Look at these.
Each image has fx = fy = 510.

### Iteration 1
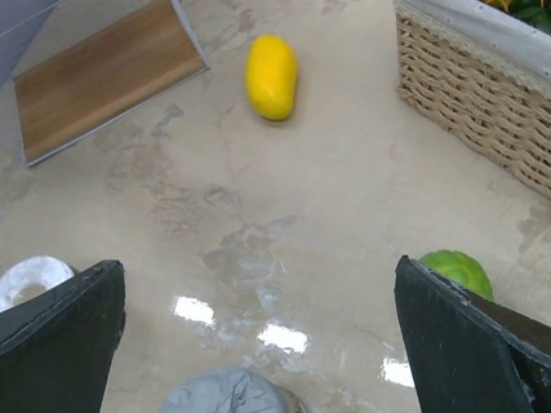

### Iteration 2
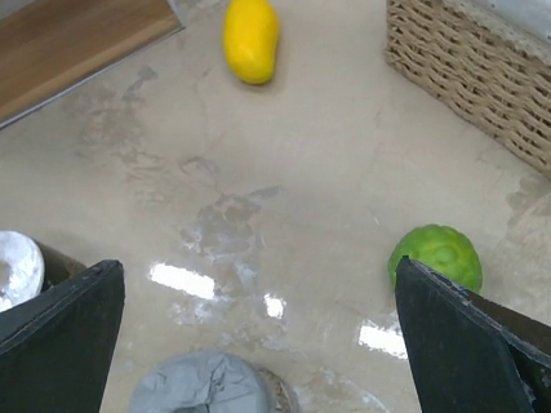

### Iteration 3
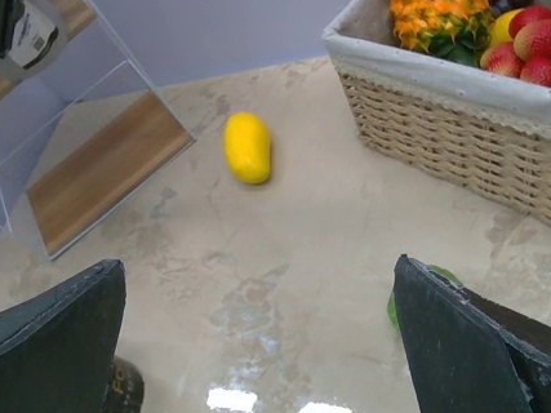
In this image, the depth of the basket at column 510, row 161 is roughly 47.7 cm.
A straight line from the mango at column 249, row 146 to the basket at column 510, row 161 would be 32.4 cm long.
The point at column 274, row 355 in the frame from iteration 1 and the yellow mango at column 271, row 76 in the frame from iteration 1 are 31.8 cm apart.
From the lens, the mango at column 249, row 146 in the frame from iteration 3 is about 67.5 cm away.
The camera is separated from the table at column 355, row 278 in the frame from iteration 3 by 56.3 cm.
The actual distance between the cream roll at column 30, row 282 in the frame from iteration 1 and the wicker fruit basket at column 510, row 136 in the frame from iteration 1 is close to 47.9 cm.
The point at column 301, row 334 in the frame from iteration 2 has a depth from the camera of 46.7 cm.
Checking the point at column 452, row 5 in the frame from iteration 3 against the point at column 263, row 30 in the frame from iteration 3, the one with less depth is the point at column 452, row 5 in the frame from iteration 3.
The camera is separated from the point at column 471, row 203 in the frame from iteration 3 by 55.9 cm.
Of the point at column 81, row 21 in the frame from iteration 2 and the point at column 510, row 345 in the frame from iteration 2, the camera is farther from the point at column 81, row 21 in the frame from iteration 2.
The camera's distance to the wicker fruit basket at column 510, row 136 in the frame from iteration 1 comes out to 47.7 cm.
